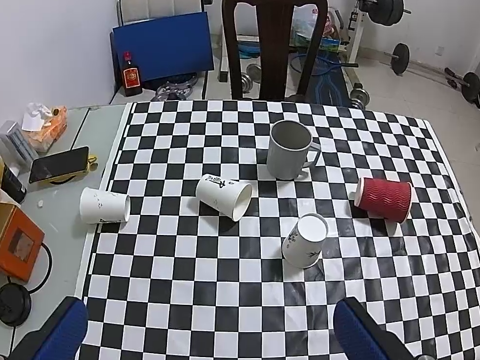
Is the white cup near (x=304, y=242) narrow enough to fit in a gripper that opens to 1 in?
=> no
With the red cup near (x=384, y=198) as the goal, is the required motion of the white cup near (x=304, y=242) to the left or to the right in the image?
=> right
